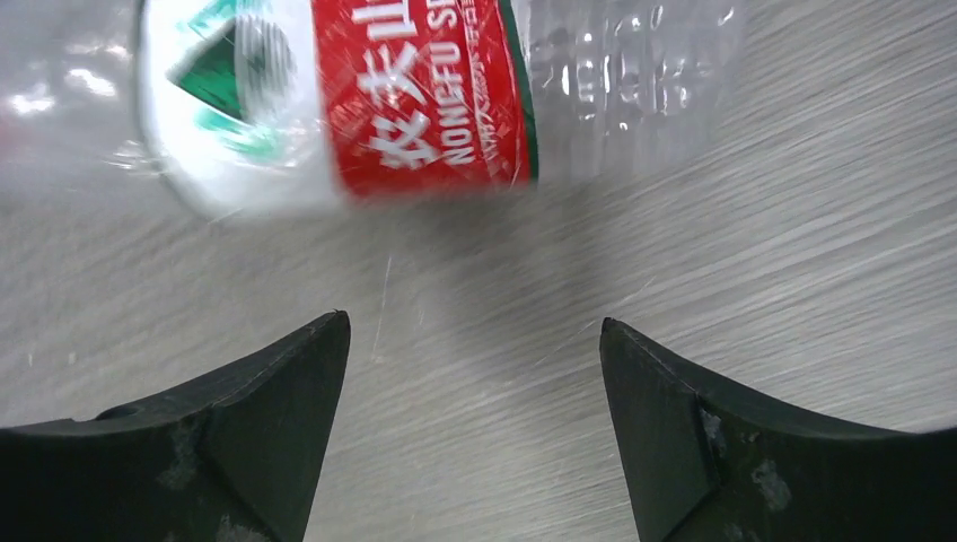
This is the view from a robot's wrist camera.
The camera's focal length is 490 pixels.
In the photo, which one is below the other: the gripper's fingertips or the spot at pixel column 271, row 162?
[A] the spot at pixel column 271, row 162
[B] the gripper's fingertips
B

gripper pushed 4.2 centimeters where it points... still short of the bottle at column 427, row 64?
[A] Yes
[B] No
B

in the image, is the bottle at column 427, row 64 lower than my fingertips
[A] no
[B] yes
A

